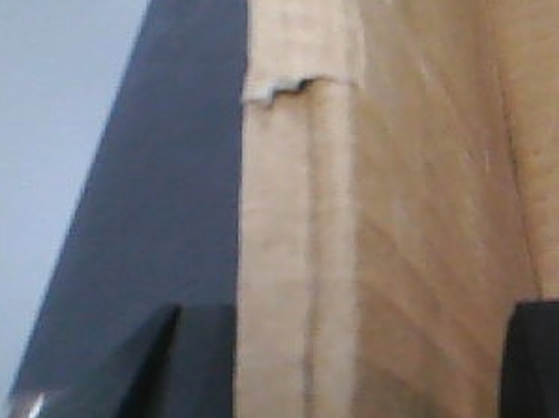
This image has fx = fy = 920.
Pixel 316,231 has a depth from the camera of 93 mm.
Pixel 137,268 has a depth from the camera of 549 mm.
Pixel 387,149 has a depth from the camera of 114 mm.
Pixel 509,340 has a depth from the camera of 101 mm.
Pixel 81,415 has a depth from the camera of 85 mm.
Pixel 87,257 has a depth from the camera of 576 mm.
